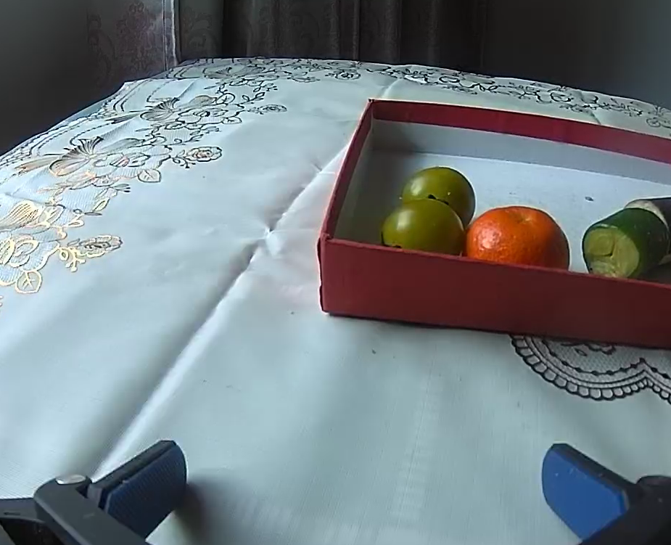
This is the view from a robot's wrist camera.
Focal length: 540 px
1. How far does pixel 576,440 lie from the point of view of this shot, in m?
Seen from the camera, pixel 576,440 lies at a depth of 0.157 m.
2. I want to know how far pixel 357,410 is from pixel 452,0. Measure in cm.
The distance of pixel 357,410 from pixel 452,0 is about 121.3 cm.
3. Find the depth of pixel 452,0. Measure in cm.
The camera sees pixel 452,0 at a depth of 113.6 cm.
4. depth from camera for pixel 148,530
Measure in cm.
In this image, the depth of pixel 148,530 is roughly 11.1 cm.
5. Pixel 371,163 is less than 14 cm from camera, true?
no
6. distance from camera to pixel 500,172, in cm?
The depth of pixel 500,172 is 32.5 cm.
